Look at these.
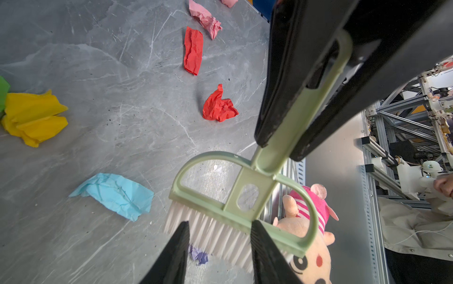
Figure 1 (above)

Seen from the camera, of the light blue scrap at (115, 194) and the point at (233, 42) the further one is the point at (233, 42).
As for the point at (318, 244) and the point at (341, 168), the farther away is the point at (341, 168).
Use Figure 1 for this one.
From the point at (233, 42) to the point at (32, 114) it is 37.9 cm.
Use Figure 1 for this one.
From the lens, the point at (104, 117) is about 22.3 cm away.
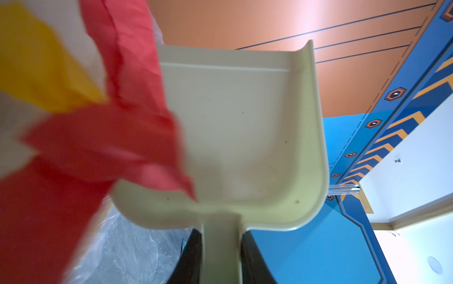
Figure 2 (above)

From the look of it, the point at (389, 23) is 33.5 cm from the camera.
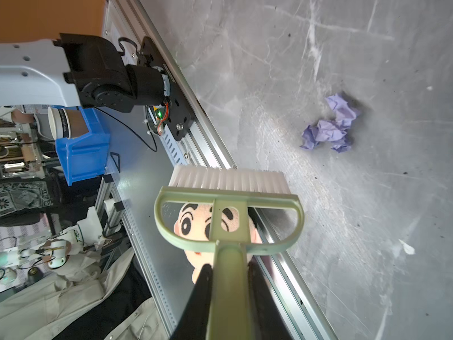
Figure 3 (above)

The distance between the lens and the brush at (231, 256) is 8.8 cm.
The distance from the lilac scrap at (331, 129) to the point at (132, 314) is 86.8 cm.
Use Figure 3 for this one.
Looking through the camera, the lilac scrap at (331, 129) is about 17.2 cm away.
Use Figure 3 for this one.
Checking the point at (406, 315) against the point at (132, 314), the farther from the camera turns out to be the point at (132, 314).
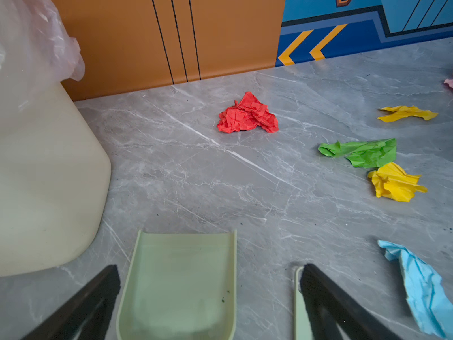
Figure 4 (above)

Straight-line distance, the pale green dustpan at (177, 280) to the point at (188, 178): 13.5 cm.
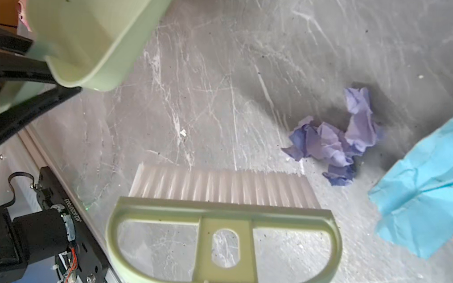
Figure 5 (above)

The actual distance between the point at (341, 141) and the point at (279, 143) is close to 4.6 cm.
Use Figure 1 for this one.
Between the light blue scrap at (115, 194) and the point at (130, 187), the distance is 1.7 cm.
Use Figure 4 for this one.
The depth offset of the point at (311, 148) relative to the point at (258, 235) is 7.9 cm.
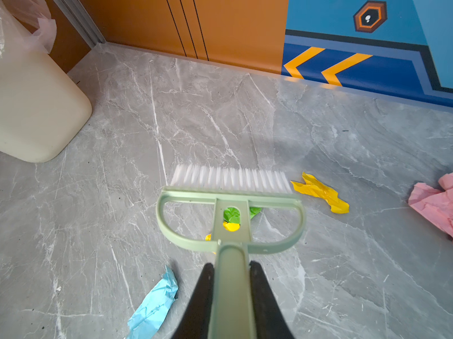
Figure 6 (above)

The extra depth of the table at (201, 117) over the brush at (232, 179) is 27.8 cm.
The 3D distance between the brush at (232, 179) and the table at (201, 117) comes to 30.5 cm.
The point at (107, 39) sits 62.8 cm from the camera.
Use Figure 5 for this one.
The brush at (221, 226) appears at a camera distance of 10.9 cm.
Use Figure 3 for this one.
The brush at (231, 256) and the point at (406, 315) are 21.3 cm apart.
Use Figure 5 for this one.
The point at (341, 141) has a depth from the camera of 18.1 cm.
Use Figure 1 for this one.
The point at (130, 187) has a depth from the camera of 20.8 cm.
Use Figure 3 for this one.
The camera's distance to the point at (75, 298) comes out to 73.0 cm.
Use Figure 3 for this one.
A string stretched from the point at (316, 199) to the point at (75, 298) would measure 93.3 cm.
